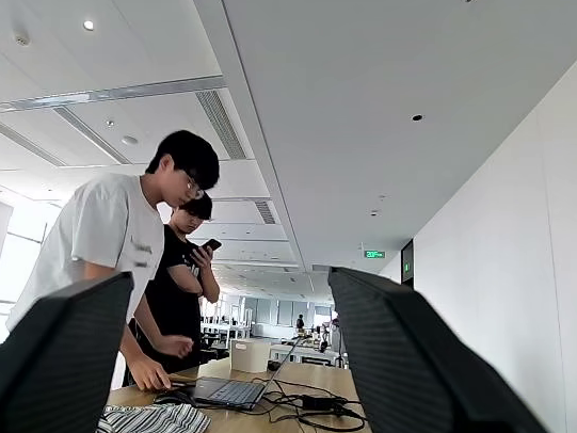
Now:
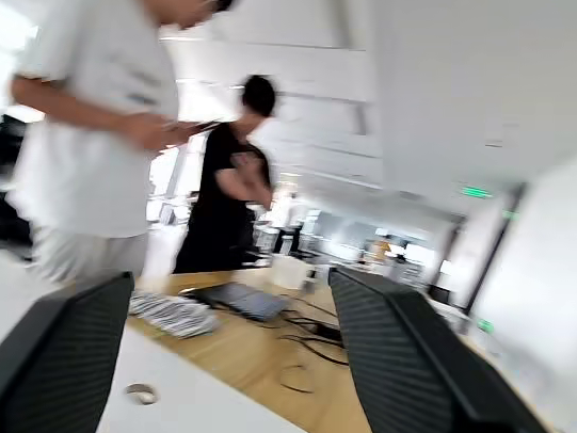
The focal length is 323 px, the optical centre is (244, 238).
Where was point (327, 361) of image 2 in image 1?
[335, 431]
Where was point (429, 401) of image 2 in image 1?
on the gripper
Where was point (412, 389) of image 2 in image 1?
on the gripper
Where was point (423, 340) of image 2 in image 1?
on the gripper
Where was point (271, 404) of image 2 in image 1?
out of view
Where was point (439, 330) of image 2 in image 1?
on the gripper
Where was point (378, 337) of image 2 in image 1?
on the gripper
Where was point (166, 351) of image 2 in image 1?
out of view
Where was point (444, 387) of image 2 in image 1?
on the gripper
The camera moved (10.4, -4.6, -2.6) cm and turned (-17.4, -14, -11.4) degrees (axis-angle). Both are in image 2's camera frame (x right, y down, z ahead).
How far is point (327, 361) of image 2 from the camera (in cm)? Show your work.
In image 1: (335, 431)
Lens distortion: small
Without the rotation = (335, 431) rotated by (17.4, 14, 11.4) degrees = (379, 346)
Disparity in x = 379 - 327 = 52 px
Pixels from centre = 379 - 244 = 135 px
Depth = (focal length × move right - pixels from centre × move ahead) / disparity = (323 × 10.4 - 135 × (-2.6)) / 52 = (3359.2 - (-351)) / 52 = 3710.2 / 52 = 71.3 cm
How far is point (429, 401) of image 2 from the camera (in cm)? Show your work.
In image 1: it moves with the camera, so can't triangulate
Depth ≈ 6.1 cm
